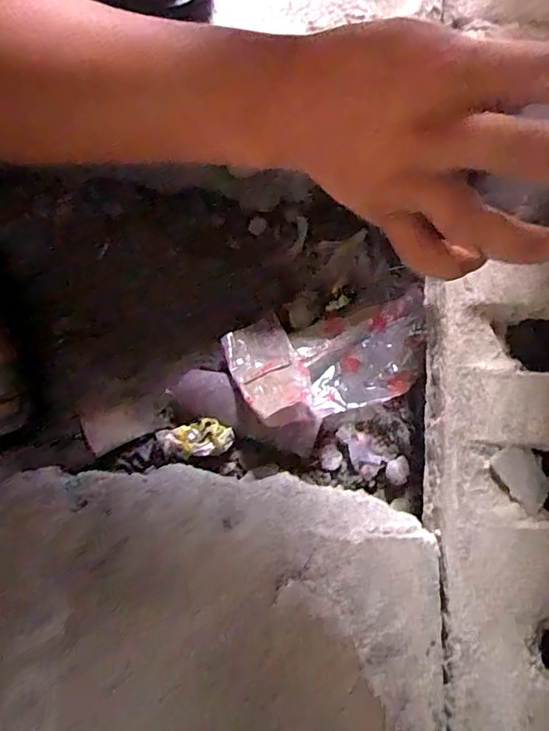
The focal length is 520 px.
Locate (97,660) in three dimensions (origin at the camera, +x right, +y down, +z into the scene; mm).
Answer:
(-115, 192, 351)

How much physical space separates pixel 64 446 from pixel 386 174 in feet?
1.476

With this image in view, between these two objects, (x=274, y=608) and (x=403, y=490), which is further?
(x=403, y=490)

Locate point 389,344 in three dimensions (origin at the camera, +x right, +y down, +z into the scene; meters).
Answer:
(0.133, -0.025, 0.596)

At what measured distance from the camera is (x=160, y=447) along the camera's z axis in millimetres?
562

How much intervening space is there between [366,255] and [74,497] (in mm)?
411

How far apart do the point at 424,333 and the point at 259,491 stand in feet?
0.874

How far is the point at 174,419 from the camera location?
1.940ft

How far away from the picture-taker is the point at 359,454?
0.577m

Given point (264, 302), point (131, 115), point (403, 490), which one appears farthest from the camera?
point (264, 302)

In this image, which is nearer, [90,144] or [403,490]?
[90,144]

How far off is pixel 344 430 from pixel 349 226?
24.7 centimetres

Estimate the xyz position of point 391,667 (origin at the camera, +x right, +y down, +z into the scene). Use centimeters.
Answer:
(8.2, 21.1, 37.4)

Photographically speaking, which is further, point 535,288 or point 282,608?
point 535,288

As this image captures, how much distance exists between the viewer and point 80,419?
572 millimetres

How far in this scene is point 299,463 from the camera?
0.580 meters

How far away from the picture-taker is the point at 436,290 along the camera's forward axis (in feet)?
1.479

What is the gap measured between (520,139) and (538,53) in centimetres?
3.7

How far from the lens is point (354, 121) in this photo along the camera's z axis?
0.760 ft

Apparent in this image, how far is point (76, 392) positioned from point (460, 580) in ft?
1.412

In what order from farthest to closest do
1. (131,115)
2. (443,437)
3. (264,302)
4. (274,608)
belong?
(264,302), (443,437), (274,608), (131,115)

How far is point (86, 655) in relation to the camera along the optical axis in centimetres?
35.3

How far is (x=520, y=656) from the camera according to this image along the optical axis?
0.387 meters
